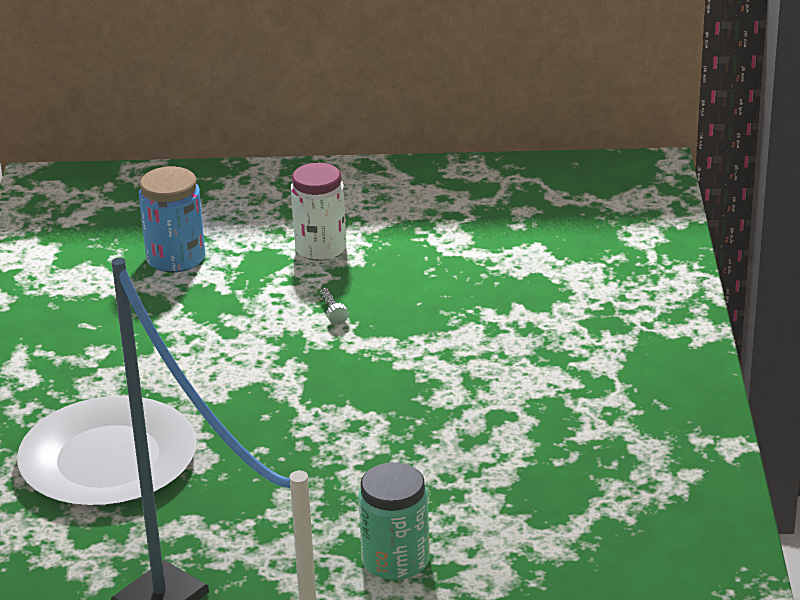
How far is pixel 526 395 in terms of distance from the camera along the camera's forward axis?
262.0cm

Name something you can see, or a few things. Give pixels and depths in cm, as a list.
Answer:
- plate (103, 450): 254.4 cm

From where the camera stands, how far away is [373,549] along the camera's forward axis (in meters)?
2.31

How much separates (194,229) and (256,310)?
15.8 centimetres

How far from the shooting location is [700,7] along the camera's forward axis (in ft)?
9.91

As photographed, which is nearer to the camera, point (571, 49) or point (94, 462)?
point (94, 462)

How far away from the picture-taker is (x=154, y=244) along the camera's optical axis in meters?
2.87

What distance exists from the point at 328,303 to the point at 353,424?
0.26 metres

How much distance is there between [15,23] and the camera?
3.04m

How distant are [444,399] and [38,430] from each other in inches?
20.30

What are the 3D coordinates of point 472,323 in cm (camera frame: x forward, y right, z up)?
(276.2, 9.8, -3.2)

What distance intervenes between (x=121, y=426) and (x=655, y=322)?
2.390 ft

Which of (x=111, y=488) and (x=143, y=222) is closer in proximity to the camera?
(x=111, y=488)

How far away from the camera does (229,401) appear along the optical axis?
262.9 centimetres

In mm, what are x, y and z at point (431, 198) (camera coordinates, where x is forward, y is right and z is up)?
(3044, 47, 151)

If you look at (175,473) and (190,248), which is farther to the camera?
(190,248)

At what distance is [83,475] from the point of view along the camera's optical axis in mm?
2503

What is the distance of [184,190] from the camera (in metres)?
2.83
